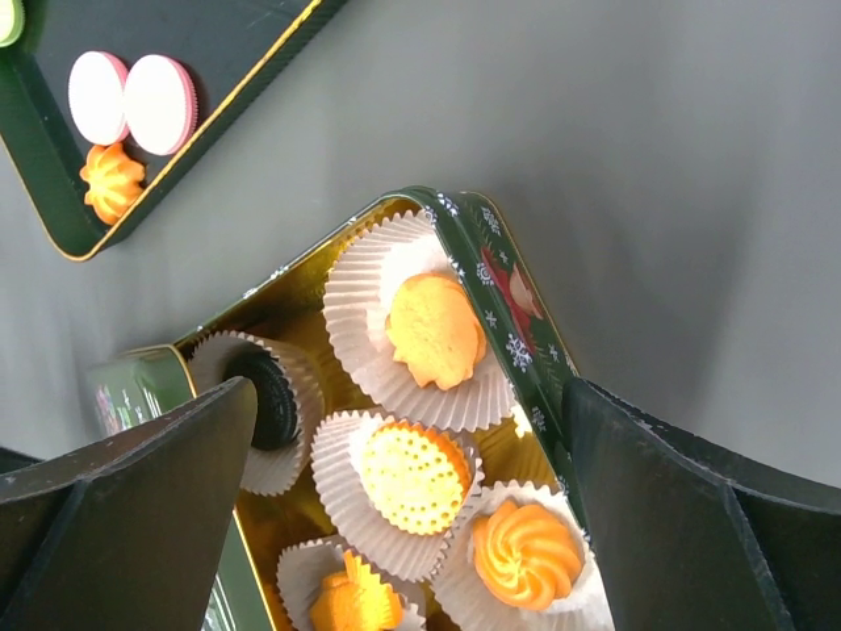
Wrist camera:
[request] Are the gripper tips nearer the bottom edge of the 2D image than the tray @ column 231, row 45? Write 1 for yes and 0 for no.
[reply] 1
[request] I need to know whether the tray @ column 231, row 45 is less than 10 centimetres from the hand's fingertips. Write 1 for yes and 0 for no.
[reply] 0
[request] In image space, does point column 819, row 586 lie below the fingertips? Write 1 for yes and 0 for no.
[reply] 1
